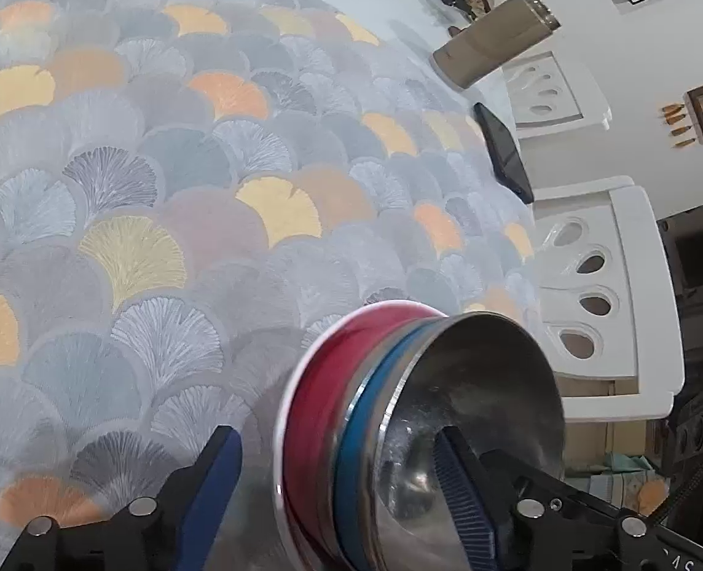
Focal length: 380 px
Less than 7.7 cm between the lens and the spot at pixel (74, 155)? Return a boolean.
False
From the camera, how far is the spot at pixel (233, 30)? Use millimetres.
243 mm
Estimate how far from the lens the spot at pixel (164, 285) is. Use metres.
0.166 m
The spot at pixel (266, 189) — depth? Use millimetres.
218 mm
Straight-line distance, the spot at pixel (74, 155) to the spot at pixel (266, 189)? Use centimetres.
11.5 cm
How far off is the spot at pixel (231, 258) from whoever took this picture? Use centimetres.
19.1 cm
